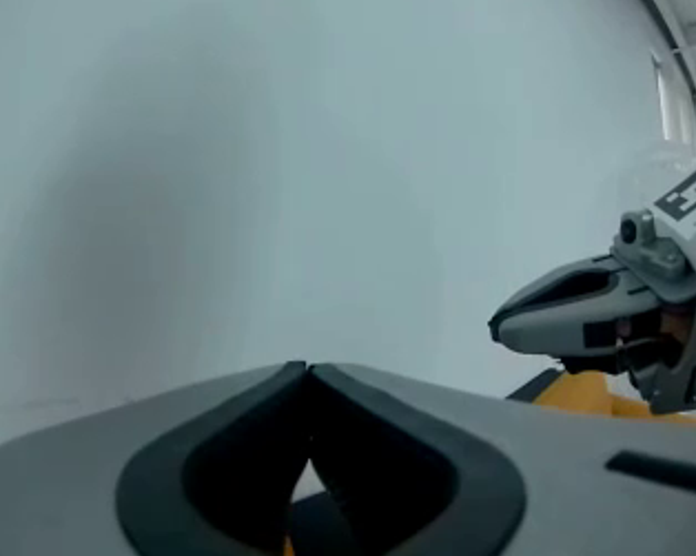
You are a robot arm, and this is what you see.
further back: the surface at 60,377 or the surface at 329,344: surface at 329,344
proximity winner the surface at 118,94 vs the surface at 444,71: surface at 118,94
camera range to the surface at 546,242 (cm): 93
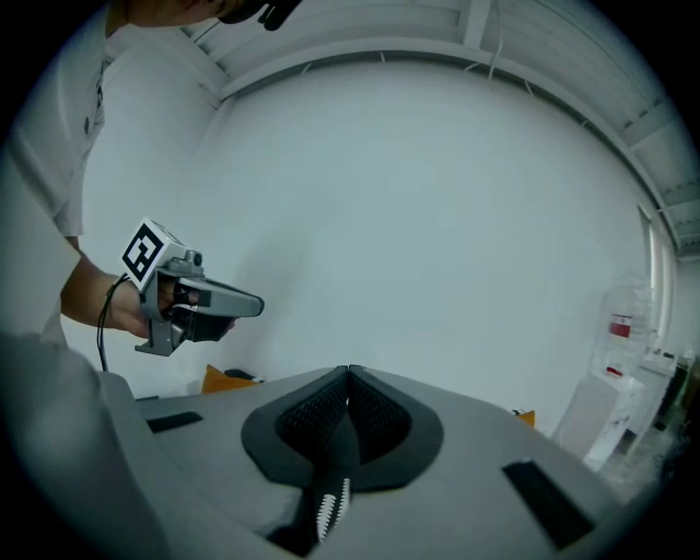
further back: the surface at 378,150 or the surface at 244,151: surface at 244,151
proximity winner the surface at 284,133 vs the surface at 469,211: surface at 469,211
camera range to the surface at 244,277 (cm): 73
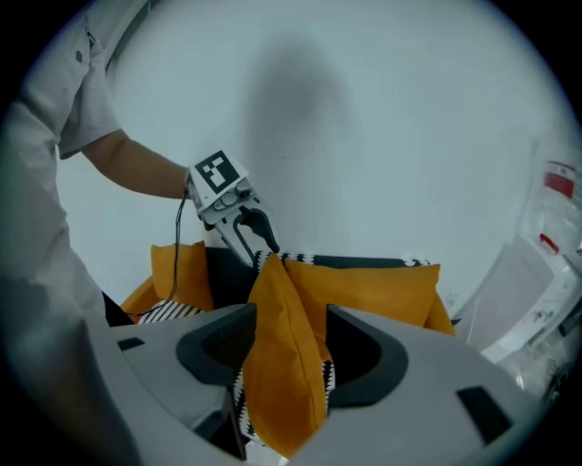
further back: the surface at 243,189 or the surface at 404,261: surface at 404,261
proximity winner the surface at 348,187 vs the surface at 209,186: surface at 209,186
camera range to the surface at 314,157 (cm): 41
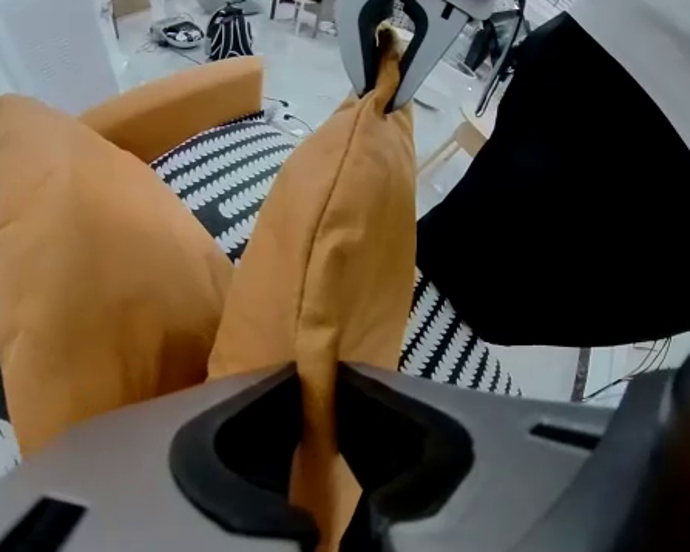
further back: the surface at 473,352 or the surface at 297,74: surface at 297,74
proximity winner the surface at 345,88 vs the surface at 446,130: surface at 345,88
camera range to the surface at 216,178 (cm): 46
